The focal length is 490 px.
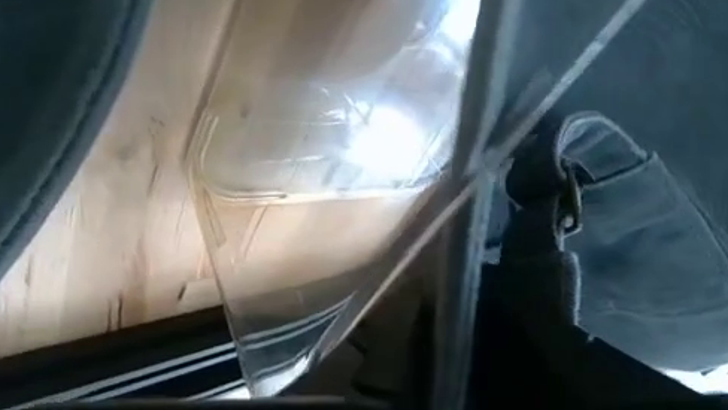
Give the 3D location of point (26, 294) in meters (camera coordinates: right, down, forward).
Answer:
(-0.111, 0.030, 0.170)

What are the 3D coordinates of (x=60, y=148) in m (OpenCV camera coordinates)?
(-0.070, -0.013, 0.121)

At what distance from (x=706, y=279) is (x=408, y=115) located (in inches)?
4.77

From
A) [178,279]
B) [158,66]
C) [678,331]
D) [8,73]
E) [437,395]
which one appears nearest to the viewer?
[437,395]

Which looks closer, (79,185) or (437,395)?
(437,395)

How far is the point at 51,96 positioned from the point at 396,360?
0.307 feet

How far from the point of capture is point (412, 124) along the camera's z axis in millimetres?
199

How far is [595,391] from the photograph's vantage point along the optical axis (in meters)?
0.057

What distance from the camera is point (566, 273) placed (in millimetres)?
91

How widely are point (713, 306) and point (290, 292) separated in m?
0.188

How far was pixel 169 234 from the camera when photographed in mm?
182

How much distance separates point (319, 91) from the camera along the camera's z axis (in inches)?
6.38

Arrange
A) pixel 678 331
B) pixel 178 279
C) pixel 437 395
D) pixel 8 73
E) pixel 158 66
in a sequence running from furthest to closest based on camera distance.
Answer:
pixel 178 279 → pixel 678 331 → pixel 158 66 → pixel 8 73 → pixel 437 395

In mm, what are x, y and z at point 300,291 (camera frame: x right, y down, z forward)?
(-33, 46, 260)

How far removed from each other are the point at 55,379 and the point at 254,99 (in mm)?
146

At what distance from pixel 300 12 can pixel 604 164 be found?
0.094 metres

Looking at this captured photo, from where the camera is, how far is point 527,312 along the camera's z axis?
0.083m

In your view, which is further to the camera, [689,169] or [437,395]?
[689,169]

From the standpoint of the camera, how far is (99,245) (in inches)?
6.65

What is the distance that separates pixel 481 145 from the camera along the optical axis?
0.252 ft

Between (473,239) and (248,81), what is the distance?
93 mm

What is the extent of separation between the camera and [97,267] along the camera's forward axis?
178 mm

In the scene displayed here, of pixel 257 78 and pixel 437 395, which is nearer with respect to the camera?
pixel 437 395
